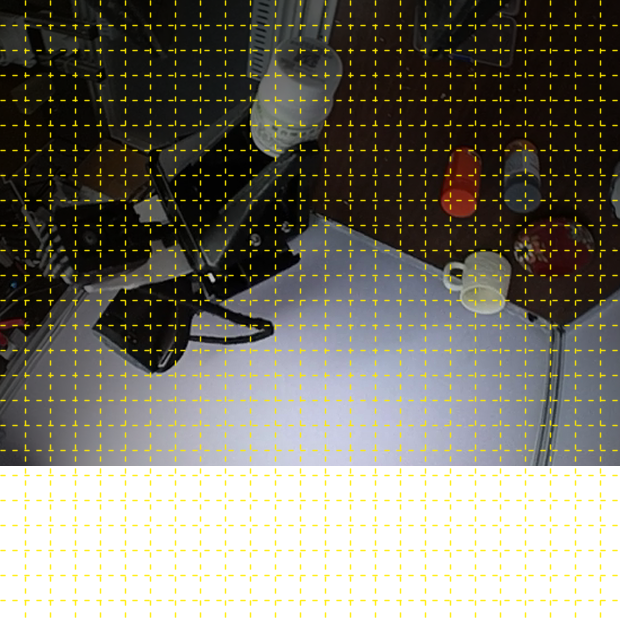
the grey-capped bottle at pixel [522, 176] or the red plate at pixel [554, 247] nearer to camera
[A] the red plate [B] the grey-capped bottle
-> B
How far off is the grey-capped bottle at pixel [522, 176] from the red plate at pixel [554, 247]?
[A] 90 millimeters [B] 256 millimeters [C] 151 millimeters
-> B
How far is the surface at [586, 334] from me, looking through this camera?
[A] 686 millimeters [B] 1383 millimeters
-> A
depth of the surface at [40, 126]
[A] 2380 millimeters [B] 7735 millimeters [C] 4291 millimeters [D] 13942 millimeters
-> A
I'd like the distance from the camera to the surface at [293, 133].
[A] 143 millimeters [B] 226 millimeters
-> A
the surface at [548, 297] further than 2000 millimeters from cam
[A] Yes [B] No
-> B
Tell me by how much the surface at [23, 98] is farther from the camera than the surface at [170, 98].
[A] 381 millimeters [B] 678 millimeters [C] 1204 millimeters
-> C
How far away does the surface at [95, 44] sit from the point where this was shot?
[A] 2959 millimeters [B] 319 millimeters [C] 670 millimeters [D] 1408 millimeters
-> C
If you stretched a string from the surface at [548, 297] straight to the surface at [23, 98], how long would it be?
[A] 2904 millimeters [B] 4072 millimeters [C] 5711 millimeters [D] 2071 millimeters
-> A
